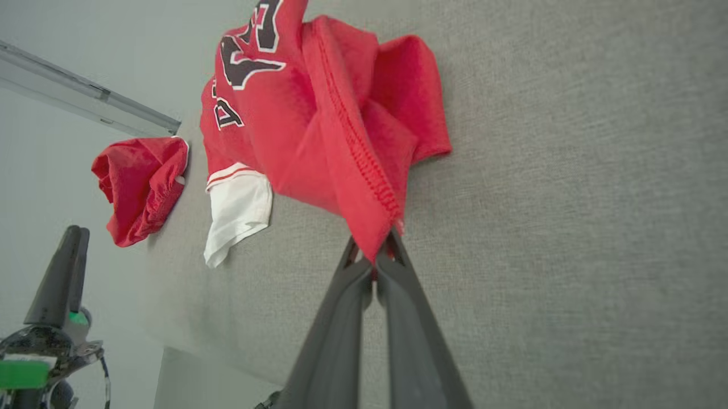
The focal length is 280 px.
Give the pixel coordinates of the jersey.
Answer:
(318, 130)

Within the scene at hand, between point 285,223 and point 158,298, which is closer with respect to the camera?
point 285,223

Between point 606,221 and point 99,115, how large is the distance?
1.439 meters

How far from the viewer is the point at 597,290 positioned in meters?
0.128

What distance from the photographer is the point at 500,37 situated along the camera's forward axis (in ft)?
0.608

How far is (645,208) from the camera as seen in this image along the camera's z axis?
0.406 feet

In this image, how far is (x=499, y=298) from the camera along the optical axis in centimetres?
15.1

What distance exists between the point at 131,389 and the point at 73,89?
1.112m

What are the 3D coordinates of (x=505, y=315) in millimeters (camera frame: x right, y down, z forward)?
(75, 60, 148)

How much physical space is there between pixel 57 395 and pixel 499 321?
0.348m

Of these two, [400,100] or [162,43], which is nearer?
[400,100]

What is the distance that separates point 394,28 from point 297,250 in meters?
0.218

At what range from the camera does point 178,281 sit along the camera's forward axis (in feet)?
1.324

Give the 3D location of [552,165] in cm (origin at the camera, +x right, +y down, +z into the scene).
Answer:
(10.2, -2.0, 15.0)

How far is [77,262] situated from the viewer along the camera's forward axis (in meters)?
0.231

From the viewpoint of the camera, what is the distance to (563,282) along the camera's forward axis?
0.448ft

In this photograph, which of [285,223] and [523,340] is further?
[285,223]

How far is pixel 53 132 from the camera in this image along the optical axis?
35.03 inches
